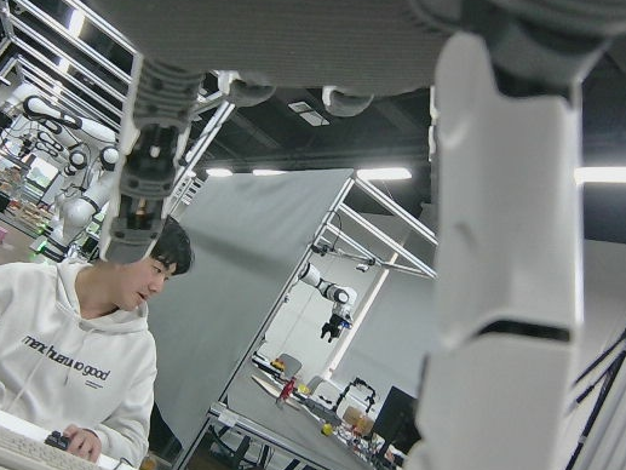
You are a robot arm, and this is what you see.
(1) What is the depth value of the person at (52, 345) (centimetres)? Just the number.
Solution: 132.1
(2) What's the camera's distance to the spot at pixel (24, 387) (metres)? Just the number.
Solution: 1.274
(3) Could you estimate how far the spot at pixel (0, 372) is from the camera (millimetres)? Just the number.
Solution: 1257
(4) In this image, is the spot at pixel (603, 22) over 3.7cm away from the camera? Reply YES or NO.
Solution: YES.
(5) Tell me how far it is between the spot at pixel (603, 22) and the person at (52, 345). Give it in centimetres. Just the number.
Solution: 143.9
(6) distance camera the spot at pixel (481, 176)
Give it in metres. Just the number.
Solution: 0.084
